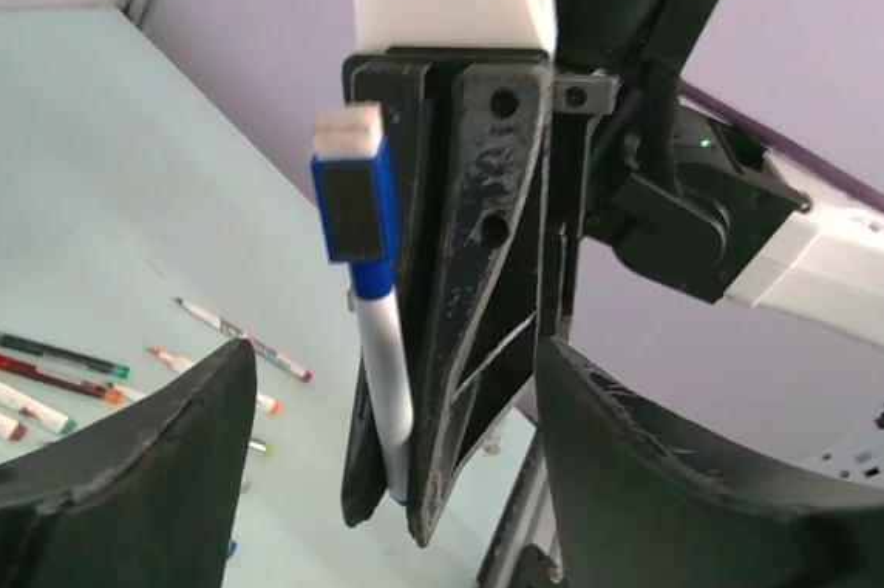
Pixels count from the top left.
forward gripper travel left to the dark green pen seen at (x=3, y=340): 16.6 cm
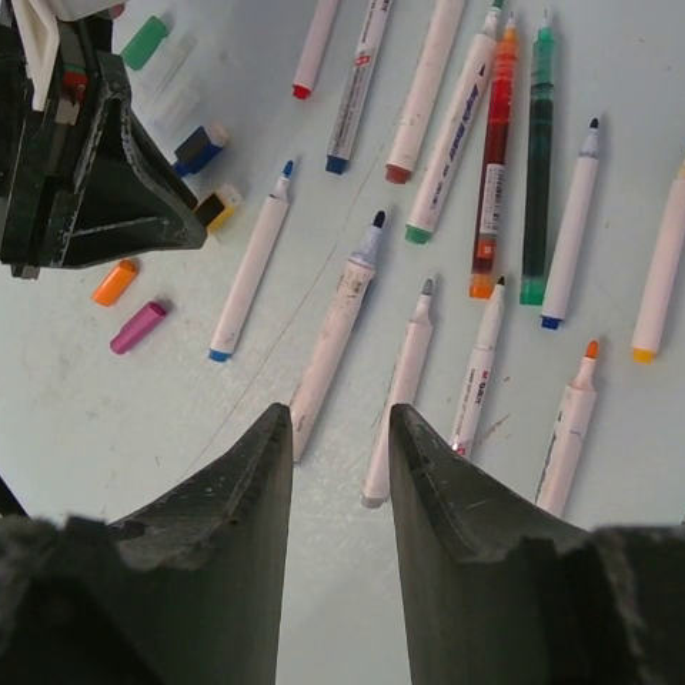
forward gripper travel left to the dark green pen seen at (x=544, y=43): 17.7 cm
